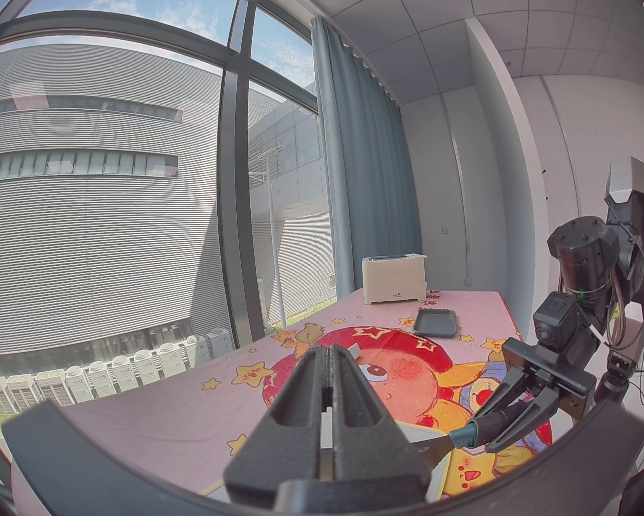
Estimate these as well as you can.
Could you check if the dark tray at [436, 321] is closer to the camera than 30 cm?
no

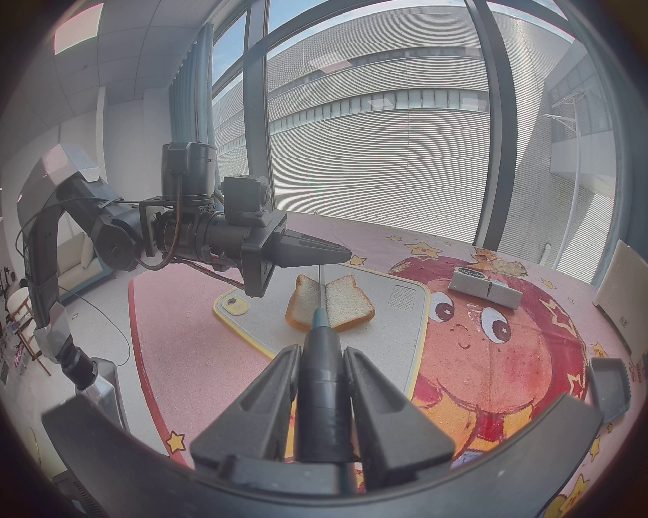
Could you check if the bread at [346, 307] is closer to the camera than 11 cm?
no

